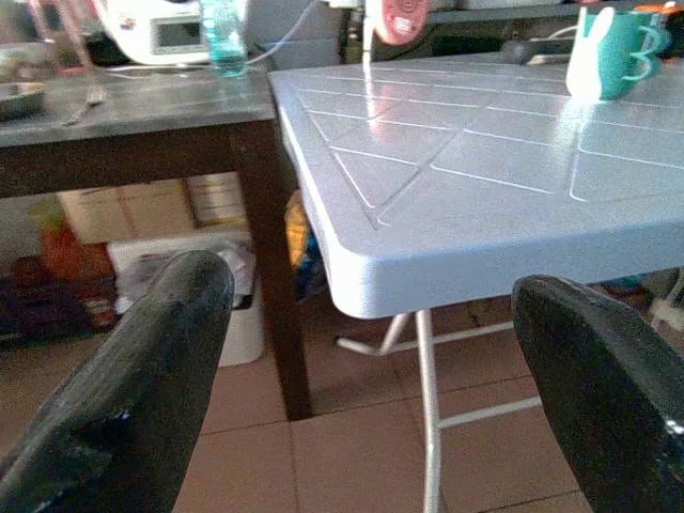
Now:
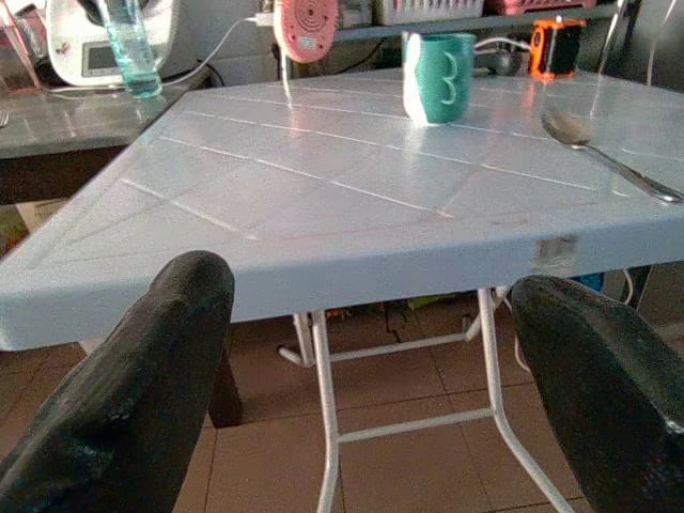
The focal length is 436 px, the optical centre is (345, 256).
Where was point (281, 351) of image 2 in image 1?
[340, 341]
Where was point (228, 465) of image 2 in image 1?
[311, 458]
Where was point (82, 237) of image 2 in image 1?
[380, 202]
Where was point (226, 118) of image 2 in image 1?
[356, 95]
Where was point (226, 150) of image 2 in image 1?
[408, 123]
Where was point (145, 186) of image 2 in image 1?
[372, 155]
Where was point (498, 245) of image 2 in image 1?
out of view
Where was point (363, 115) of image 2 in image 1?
[514, 94]
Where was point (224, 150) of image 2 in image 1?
[406, 123]
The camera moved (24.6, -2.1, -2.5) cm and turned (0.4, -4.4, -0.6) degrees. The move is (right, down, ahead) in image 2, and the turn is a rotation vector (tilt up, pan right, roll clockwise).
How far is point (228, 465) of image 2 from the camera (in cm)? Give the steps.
In image 1: (311, 458)
Lens distortion: small
Without the rotation = (311, 458) rotated by (-0.4, 4.4, 0.6) degrees = (342, 461)
Disparity in x = 342 - 228 = 114 px
Pixels from centre = 342 - 345 = -3 px
Depth = (focal length * move right - pixels from centre * move ahead) / disparity = (436 * 24.6 - (-3) * (-2.5)) / 114 = (10725.6 - 7.5) / 114 = 10718.1 / 114 = 94.0 cm
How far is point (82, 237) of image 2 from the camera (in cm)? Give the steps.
In image 1: (380, 202)
Lens distortion: small
Without the rotation = (380, 202) rotated by (-0.4, 4.4, 0.6) degrees = (414, 205)
Disparity in x = 414 - 82 = 332 px
Pixels from centre = 414 - 345 = 69 px
Depth = (focal length * move right - pixels from centre * move ahead) / disparity = (436 * 24.6 - 69 * (-2.5)) / 332 = (10725.6 - (-172.5)) / 332 = 10898.1 / 332 = 32.8 cm
